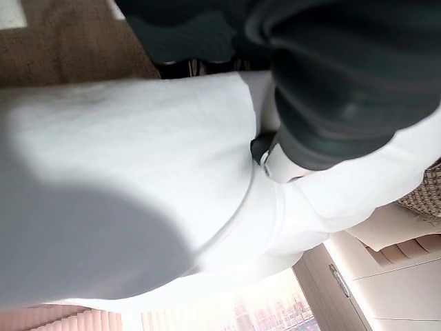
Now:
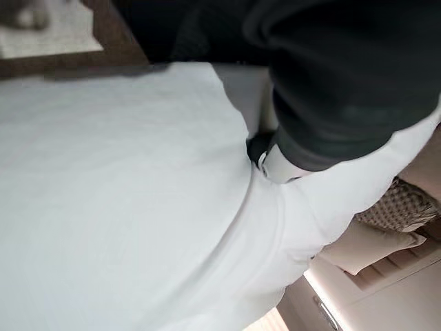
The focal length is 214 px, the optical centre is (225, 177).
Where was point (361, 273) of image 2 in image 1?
[383, 250]
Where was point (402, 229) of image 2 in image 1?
[438, 214]
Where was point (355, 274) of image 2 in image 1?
[377, 250]
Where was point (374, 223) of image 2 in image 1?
[409, 204]
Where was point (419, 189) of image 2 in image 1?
out of view
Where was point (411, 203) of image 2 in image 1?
out of view
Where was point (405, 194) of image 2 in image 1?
out of view
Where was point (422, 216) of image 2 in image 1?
out of view
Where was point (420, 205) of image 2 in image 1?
out of view
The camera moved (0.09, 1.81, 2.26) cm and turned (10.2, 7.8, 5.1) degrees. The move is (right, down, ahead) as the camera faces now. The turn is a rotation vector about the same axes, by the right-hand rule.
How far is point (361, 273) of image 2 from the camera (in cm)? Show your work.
In image 1: (383, 250)
Lens distortion: small
Corrected for the turn = (383, 250) rotated by (-10.2, -7.8, -5.1) degrees = (358, 273)
Disparity in x = 358 − 361 = -3 px, too small to triangulate
Depth ≈ 109.8 cm
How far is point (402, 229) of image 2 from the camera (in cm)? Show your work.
In image 1: (438, 214)
Lens distortion: small
Corrected for the turn = (438, 214) rotated by (-10.2, -7.8, -5.1) degrees = (397, 231)
Disparity in x = 397 − 402 = -5 px, too small to triangulate
Depth ≈ 92.4 cm
